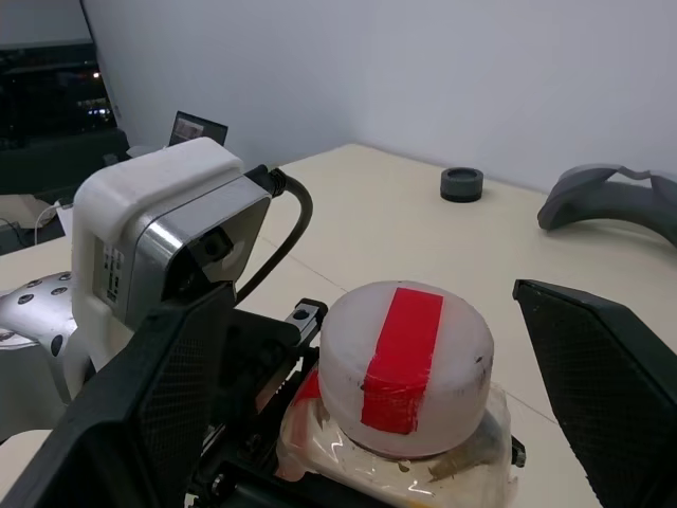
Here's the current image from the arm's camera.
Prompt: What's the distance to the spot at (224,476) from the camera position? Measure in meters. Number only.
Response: 0.113

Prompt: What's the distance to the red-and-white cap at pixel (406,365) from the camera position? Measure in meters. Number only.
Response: 0.079

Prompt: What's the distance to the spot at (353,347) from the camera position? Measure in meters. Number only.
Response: 0.083

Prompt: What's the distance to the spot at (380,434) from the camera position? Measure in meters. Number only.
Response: 0.081

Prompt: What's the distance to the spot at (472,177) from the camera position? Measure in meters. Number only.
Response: 0.619

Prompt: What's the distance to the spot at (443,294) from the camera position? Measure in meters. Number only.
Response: 0.098

